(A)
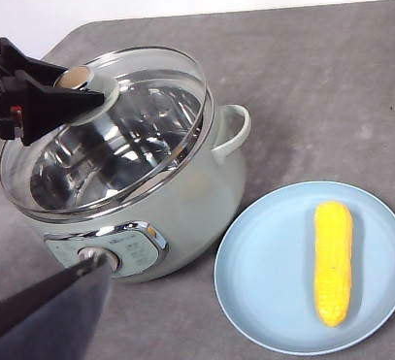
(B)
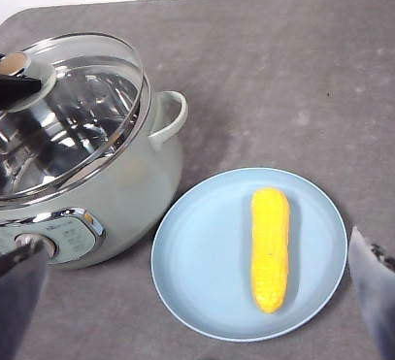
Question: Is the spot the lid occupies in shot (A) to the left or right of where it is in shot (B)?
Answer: Right.

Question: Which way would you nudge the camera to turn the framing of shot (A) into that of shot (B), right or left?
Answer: Right.

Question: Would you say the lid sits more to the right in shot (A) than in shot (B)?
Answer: Yes.

